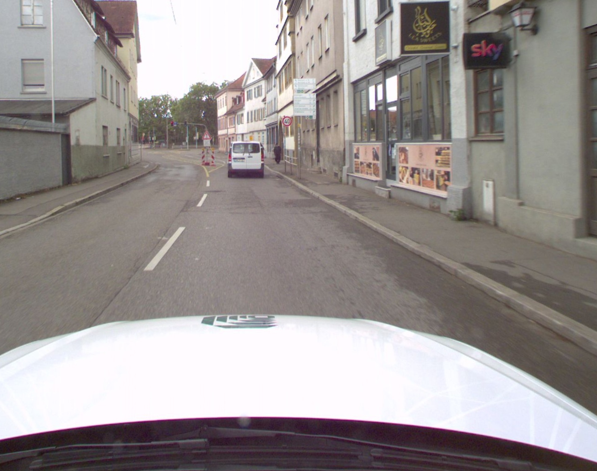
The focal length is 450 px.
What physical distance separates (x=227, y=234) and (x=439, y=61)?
5832 mm

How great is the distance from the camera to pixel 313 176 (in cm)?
2165

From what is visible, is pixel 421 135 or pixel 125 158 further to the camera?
pixel 125 158

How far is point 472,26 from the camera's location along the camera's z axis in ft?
26.8

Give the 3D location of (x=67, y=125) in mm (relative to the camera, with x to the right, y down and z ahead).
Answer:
(-9506, -4294, 16831)

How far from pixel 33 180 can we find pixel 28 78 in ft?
30.1

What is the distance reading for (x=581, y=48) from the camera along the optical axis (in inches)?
235

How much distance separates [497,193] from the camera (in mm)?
8058

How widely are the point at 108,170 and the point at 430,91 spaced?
1950cm

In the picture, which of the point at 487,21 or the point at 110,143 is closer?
the point at 487,21

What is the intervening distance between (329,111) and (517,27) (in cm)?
1431

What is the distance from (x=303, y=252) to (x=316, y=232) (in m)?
1.59

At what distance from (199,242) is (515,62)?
566cm

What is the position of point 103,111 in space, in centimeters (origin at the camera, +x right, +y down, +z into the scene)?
(-1067, -650, 2258)

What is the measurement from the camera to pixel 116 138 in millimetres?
27475

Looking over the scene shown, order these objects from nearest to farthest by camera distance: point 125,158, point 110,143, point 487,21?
1. point 487,21
2. point 110,143
3. point 125,158

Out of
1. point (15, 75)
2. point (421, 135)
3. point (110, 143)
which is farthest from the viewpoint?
point (110, 143)

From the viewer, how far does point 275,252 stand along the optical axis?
6.84 m

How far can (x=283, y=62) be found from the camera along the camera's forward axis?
35662 mm

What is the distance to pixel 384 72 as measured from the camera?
12.9 metres

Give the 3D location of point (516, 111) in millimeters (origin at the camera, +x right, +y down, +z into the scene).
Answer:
(3305, -1912, 7256)

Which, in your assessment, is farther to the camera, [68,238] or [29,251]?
[68,238]

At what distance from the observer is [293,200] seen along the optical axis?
43.7ft
